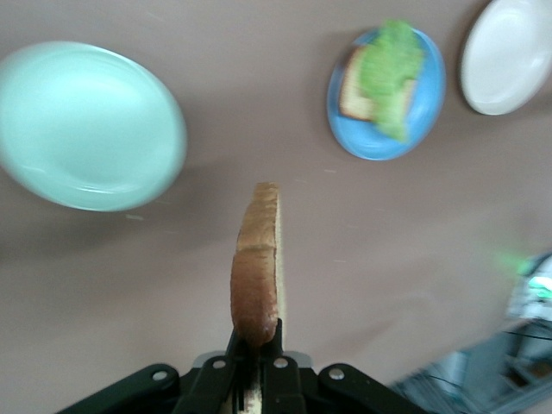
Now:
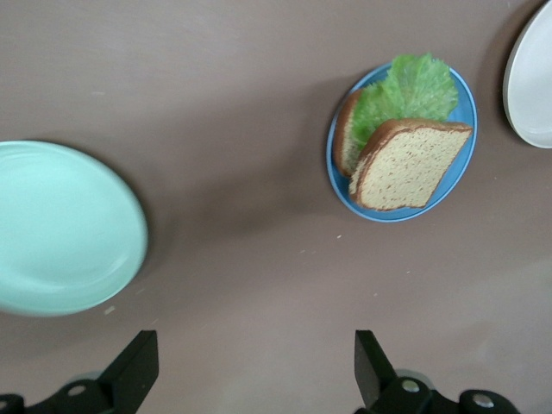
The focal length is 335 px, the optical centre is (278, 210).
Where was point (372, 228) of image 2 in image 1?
[355, 167]
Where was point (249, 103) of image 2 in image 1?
[273, 43]
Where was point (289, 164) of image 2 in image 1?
[298, 101]
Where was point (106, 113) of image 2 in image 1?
[157, 33]
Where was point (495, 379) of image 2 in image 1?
[436, 315]
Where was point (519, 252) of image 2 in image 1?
[463, 203]
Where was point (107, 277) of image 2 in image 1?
[137, 182]
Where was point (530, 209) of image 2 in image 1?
[473, 166]
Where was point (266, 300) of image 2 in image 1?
hidden
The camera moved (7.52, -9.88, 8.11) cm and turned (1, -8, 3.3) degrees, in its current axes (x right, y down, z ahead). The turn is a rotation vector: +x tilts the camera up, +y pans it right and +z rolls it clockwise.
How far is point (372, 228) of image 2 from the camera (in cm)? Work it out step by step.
Same point in image 1: (355, 167)
Lens distortion: small
Without the rotation = (355, 167) rotated by (-1, 8, -3.3) degrees = (403, 165)
Parallax in y = 165 - 228 = -63 px
Pixels from centre = 165 - 210 = -45 px
Depth = (focal length * move down - pixels from centre * move ahead) / parallax = (335 * (-9.88) - (-45) * 8.11) / (-63) = (-3309.8 - (-364.95)) / (-63) = -2944.85 / (-63) = 46.7 cm
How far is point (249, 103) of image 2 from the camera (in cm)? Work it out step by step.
Same point in image 1: (273, 43)
Lens distortion: small
Without the rotation = (273, 43) rotated by (-1, 8, -3.3) degrees = (310, 49)
Parallax in x = 310 - 249 = 61 px
Pixels from centre = 310 - 278 = 32 px
Depth = (focal length * move right - pixels from centre * move ahead) / parallax = (335 * 7.52 - 32 * 8.11) / 61 = (2519.2 - 259.52) / 61 = 2259.68 / 61 = 37.0 cm
